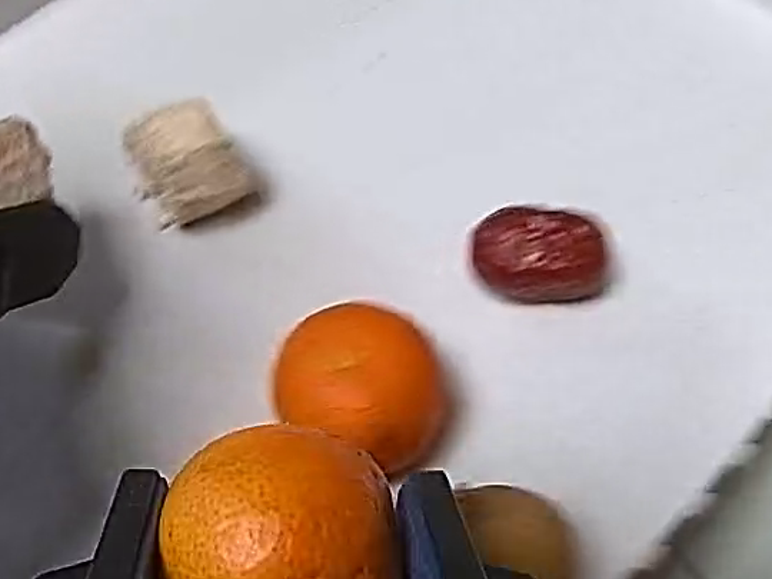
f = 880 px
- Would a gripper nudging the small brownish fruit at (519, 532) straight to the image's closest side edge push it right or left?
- right
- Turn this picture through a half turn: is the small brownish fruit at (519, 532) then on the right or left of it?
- left
